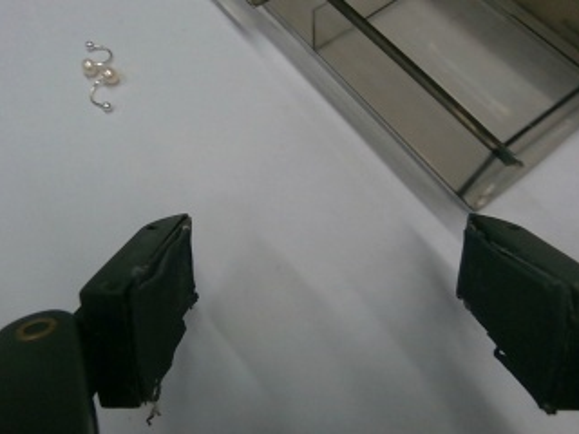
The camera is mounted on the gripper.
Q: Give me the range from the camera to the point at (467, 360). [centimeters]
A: Around 11.0 cm.
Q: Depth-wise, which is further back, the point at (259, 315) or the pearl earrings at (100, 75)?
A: It would be the pearl earrings at (100, 75).
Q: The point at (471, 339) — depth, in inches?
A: Maybe 4.4 in.
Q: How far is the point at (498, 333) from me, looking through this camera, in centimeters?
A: Roughly 7.8 cm.
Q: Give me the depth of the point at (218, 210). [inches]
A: Its depth is about 5.0 in.
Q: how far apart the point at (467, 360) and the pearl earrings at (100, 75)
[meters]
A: 0.158 m or so.
